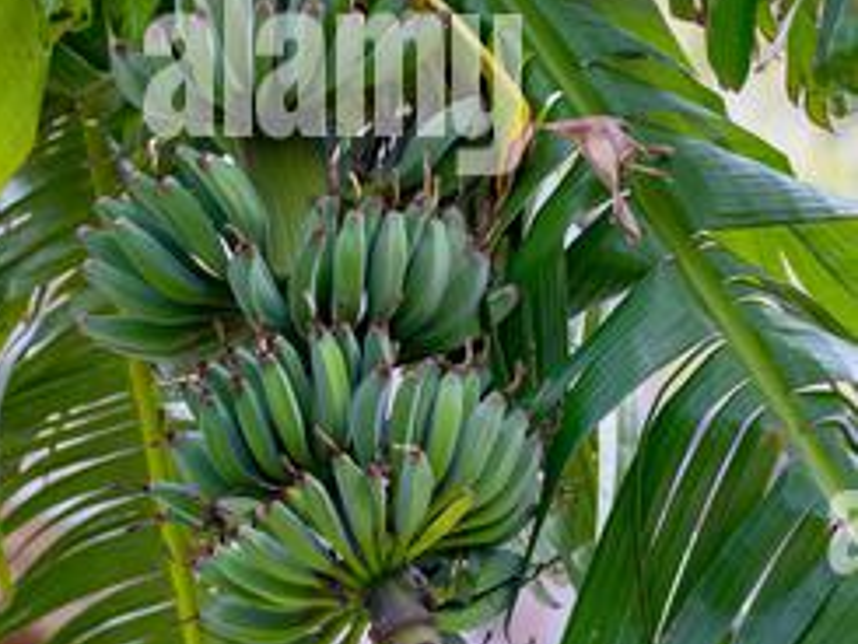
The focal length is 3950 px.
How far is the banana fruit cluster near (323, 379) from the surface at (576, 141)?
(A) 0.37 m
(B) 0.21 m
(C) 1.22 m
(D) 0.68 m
A
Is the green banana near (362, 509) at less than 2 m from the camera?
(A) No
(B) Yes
A
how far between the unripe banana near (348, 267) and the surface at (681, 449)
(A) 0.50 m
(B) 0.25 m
A
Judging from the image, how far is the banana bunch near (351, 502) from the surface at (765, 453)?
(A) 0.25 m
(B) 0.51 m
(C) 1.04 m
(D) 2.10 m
B
